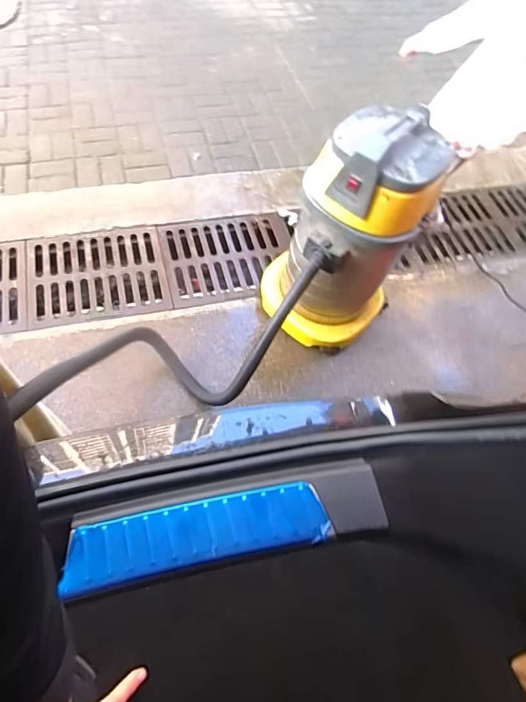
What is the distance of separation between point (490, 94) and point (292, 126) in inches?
37.71

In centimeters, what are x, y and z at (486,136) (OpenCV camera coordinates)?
(56.5, -55.6, 116.3)

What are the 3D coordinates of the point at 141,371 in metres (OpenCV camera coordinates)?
(-0.387, 0.062, 1.347)

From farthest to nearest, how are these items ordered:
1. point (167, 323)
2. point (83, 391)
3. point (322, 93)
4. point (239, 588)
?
point (322, 93) → point (167, 323) → point (83, 391) → point (239, 588)

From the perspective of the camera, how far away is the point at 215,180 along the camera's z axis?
5.642 feet

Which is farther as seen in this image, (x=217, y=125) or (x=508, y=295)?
(x=217, y=125)

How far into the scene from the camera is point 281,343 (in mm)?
1477

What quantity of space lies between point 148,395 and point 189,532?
2.718 feet

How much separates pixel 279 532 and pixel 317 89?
88.50 inches

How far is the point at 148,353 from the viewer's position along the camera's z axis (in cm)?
136.5

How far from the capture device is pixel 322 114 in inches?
76.25

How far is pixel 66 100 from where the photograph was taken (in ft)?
5.894

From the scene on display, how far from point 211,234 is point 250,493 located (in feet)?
4.220

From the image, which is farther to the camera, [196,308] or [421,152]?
[196,308]

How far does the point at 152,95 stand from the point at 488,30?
4.617ft

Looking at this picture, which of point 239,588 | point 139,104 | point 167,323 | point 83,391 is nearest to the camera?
point 239,588

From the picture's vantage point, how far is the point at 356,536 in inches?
23.40

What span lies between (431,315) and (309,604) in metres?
1.305

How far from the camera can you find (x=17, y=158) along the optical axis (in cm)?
161.2

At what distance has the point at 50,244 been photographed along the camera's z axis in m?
1.485

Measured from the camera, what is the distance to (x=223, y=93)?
200.6 centimetres

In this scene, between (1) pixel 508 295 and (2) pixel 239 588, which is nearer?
(2) pixel 239 588

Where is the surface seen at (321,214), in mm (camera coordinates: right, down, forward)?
(139, -343, 1093)
